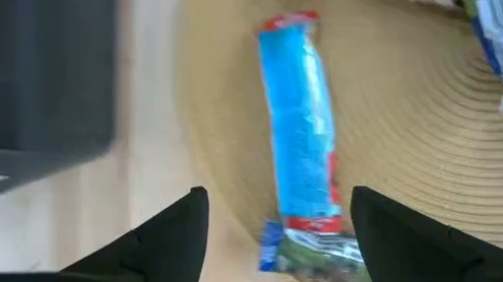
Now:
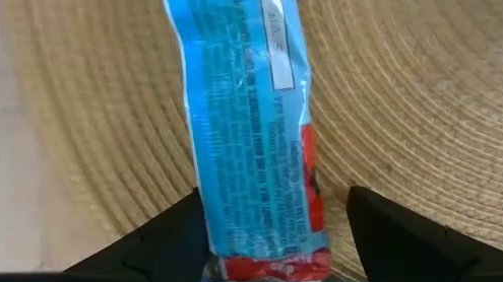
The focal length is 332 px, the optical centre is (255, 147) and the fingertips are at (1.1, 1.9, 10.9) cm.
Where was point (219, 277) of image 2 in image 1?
[288, 227]
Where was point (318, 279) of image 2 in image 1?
[335, 231]
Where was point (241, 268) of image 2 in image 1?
[297, 222]
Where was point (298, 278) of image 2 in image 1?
[325, 230]
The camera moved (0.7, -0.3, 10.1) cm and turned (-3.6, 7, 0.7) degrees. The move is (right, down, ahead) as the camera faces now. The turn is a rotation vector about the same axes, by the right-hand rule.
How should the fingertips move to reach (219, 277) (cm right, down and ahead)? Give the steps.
Same point in image 1: (288, 227)
Lens distortion: small
With the camera's turn undone = (288, 227) rotated by (3.6, -7, -0.7) degrees = (248, 205)
Parallax in y = 205 - 277 = -72 px
Pixels from centre = 205 - 147 = 58 px
Depth = (focal length × move down - pixels from centre × move ahead) / parallax = (332 × (-0.3) - 58 × 10.1) / (-72) = (-99.6 - 585.8) / (-72) = -685.4 / (-72) = 9.5 cm
Right of the camera = (x - centre x) × depth / focal length = (219 - 255) × 9.5 / 332 = -1.0 cm
Down from the camera = (y - centre y) × depth / focal length = (277 - 147) × 9.5 / 332 = 3.7 cm
From the fingertips = (right, down, depth) - fingertips = (-1.0, 3.7, 9.5) - (1.1, 1.9, 10.9) = (-2.1, 1.8, -1.4) cm
Between the fingers? maybe
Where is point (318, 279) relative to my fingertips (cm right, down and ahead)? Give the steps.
Same point in image 1: (335, 231)
Lens distortion: small
With the camera's turn undone = (335, 231) rotated by (3.6, -7, -0.7) degrees = (293, 207)
Parallax in y = 207 - 279 = -72 px
Pixels from centre = 207 - 147 = 60 px
Depth = (focal length × move down - pixels from centre × move ahead) / parallax = (332 × (-0.3) - 60 × 10.1) / (-72) = (-99.6 - 606) / (-72) = -705.6 / (-72) = 9.8 cm
Right of the camera = (x - centre x) × depth / focal length = (318 - 255) × 9.8 / 332 = 1.9 cm
Down from the camera = (y - centre y) × depth / focal length = (279 - 147) × 9.8 / 332 = 3.9 cm
From the fingertips = (right, down, depth) - fingertips = (1.9, 3.9, 9.8) - (1.1, 1.9, 10.9) = (0.8, 2.0, -1.1) cm
Between the fingers? maybe
